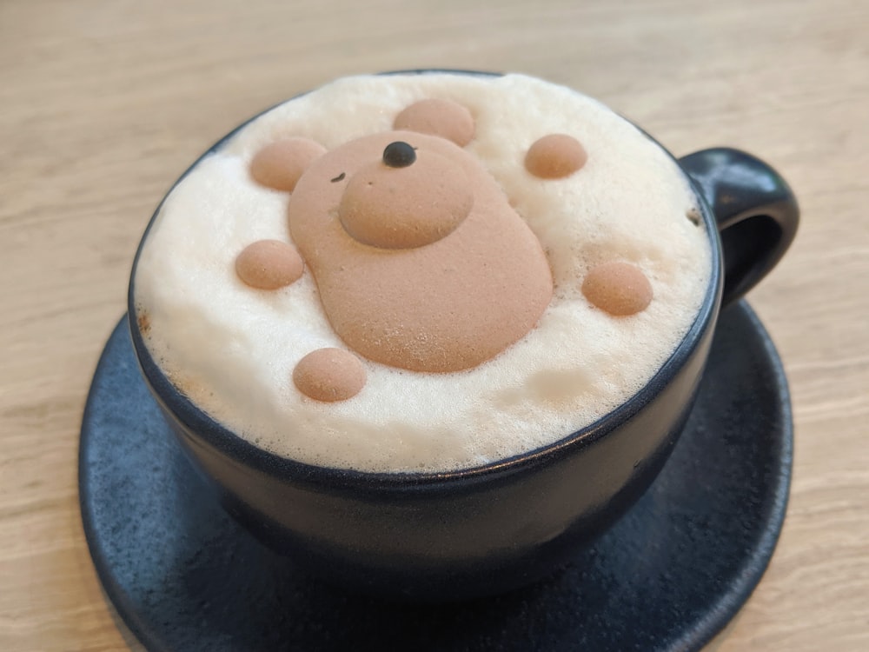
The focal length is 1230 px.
The camera sees pixel (540, 143) at a depth of 23 centimetres.
As the crow flies, the 3d latte art bear located at (416, 249) to the bear ear located at (438, 120) is 3 centimetres.
For the mug handle located at (745, 213) versus the black ceramic mug located at (514, 489), closer to the camera is the black ceramic mug.
